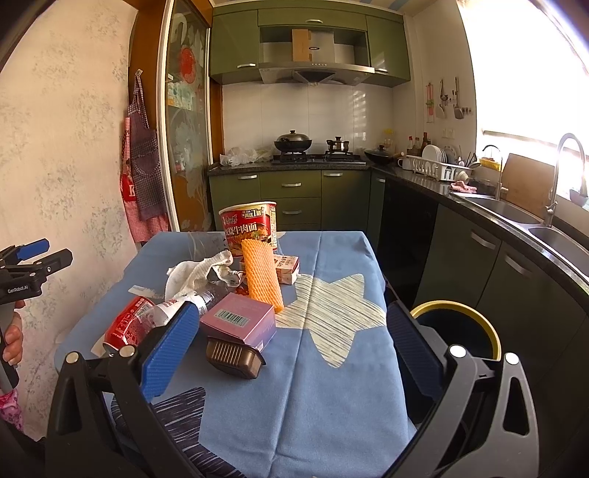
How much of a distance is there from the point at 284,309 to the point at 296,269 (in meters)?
0.106

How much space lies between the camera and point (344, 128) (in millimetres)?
1960

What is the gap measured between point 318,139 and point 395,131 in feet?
2.620

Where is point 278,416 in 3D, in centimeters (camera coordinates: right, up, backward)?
(-1.4, -19.9, -20.1)

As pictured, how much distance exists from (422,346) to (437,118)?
1954 millimetres

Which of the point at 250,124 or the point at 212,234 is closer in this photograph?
the point at 212,234

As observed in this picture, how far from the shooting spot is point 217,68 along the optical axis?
1397mm

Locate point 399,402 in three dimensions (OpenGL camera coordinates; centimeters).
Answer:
(13.3, -19.7, -20.1)

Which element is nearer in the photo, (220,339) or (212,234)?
(220,339)

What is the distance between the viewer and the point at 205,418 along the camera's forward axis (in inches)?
7.47

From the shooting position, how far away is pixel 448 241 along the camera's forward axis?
780 mm

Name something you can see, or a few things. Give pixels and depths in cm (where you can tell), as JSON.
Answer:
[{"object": "pink box", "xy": [239, 323], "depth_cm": 27.2}, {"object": "yellow-rimmed bin", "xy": [457, 331], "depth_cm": 37.9}, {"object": "sink counter", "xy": [515, 213]}, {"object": "small carton", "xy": [286, 268], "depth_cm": 43.1}, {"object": "orange foam net", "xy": [261, 279]}, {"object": "brown plastic tray", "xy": [235, 356], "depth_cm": 22.7}]

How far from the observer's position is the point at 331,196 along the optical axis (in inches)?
67.74

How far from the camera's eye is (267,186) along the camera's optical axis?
168.3 centimetres

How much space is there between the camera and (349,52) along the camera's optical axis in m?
1.611

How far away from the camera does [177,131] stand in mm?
1138

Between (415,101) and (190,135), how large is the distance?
72.58 inches
